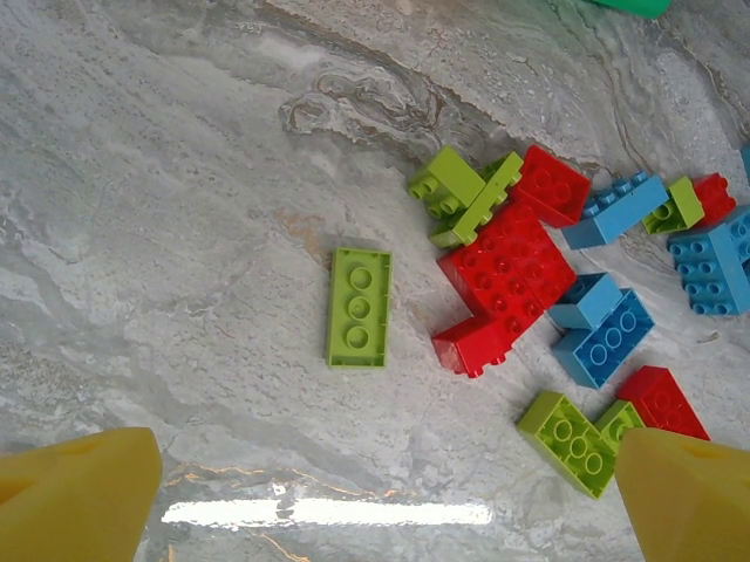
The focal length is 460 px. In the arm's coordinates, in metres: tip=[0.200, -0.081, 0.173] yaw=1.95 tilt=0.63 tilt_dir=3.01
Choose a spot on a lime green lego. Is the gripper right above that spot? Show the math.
Lime green lego: at (358, 306)
Spot straight below the gripper: (286, 375)
Error right in the picture ≈ 0.038 m
Error up in the picture ≈ 0.038 m
Picture right, in the arm's axes = (cos(yaw), sin(yaw)) = (cos(1.95), sin(1.95)) = (-0.370, 0.929)
Picture up, in the arm's axes = (-sin(yaw), cos(yaw)) = (-0.929, -0.370)
Move = error right × picture right + error up × picture up = 0.038 × (-0.370, 0.929) + 0.038 × (-0.929, -0.370) = (-0.049, 0.021) m
Target = tip + move = (0.200, -0.081) + (-0.049, 0.021) = (0.151, -0.060) m
Distance to move = √((-0.049)² + 0.021²) = 0.053 m
Lined up (within 0.02 m)? 0.053 ≥ 0.02, so no
